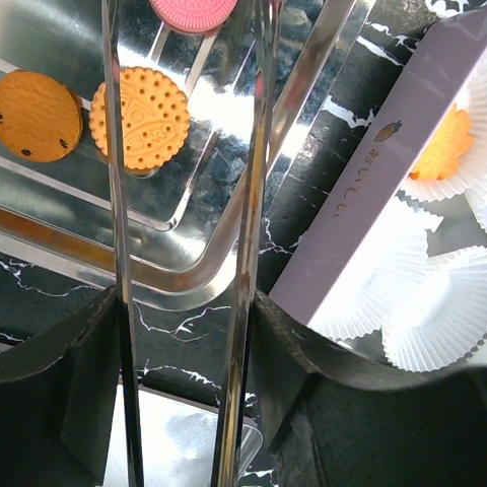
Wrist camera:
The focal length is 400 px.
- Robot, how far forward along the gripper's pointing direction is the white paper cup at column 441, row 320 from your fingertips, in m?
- Something like 0.05 m.
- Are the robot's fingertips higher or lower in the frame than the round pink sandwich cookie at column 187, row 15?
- In the frame, the robot's fingertips appear lower than the round pink sandwich cookie at column 187, row 15.
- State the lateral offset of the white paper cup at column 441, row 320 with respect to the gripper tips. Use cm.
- I'd say 16 cm to the right.
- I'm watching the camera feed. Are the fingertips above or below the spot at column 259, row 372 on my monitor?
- The fingertips appear above the spot at column 259, row 372 in the shot.
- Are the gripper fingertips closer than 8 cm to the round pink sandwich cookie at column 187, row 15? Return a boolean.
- false
